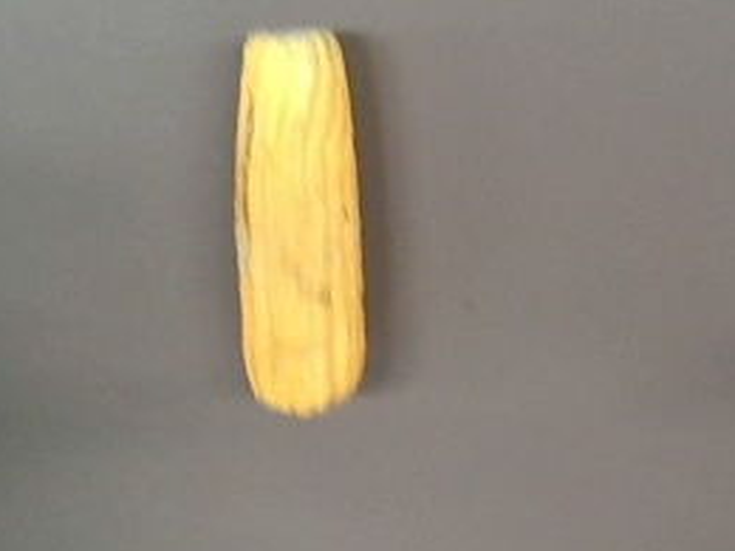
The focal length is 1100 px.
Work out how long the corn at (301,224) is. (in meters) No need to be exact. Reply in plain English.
The longest measurement of the corn at (301,224) is around 0.16 m.
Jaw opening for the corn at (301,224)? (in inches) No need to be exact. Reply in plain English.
To fit around the corn at (301,224), the fingers should spread 2 in.
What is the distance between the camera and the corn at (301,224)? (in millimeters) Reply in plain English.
The corn at (301,224) appears at a camera distance of 436 mm.
